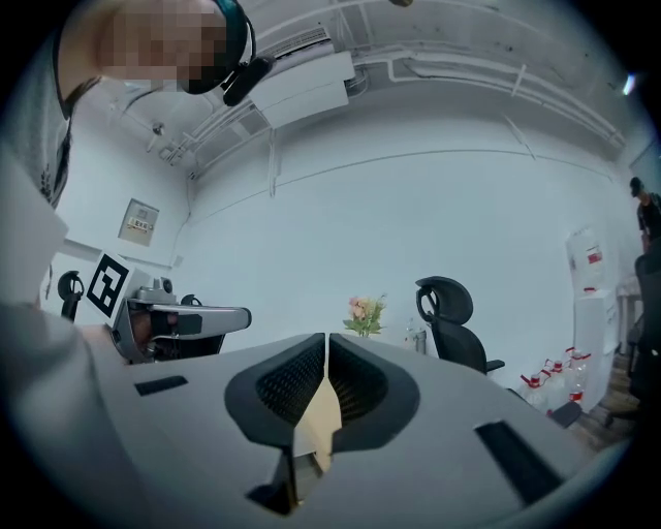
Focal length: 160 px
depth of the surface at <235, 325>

14 centimeters.

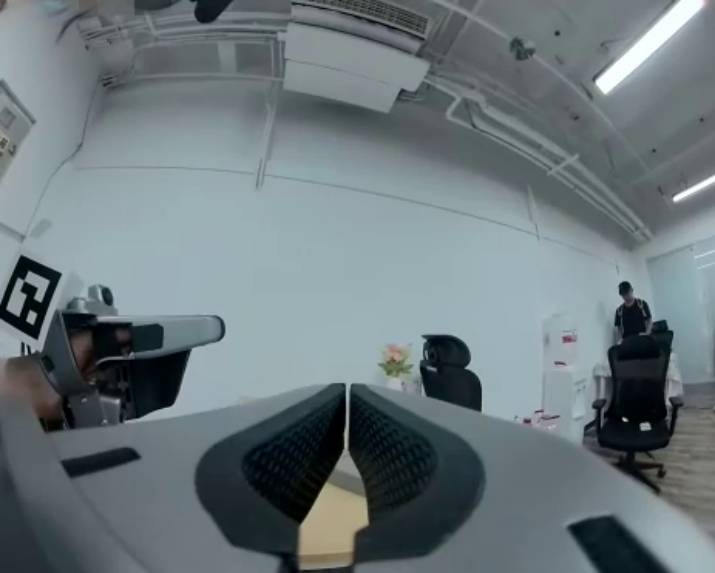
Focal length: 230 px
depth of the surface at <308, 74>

126 centimeters.

